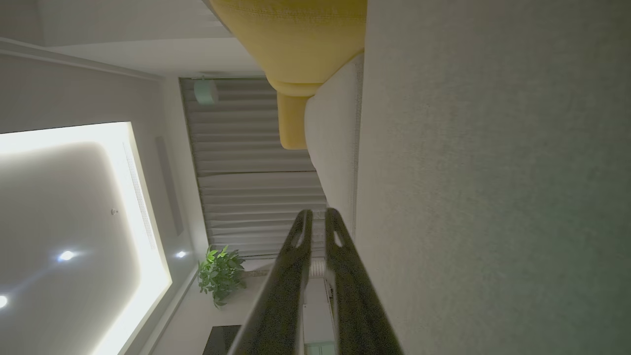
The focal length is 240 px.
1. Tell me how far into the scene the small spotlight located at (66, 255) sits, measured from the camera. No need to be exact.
The small spotlight located at (66, 255) sits about 191 cm away.
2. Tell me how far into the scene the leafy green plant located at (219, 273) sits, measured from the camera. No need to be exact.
The leafy green plant located at (219, 273) sits about 343 cm away.
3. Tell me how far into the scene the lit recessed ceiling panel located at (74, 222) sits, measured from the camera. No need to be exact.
The lit recessed ceiling panel located at (74, 222) sits about 200 cm away.
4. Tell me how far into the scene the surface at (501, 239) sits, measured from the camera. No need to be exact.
The surface at (501, 239) sits about 13 cm away.
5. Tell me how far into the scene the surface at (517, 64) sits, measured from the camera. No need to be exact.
The surface at (517, 64) sits about 11 cm away.
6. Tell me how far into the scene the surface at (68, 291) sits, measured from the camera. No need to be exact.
The surface at (68, 291) sits about 191 cm away.
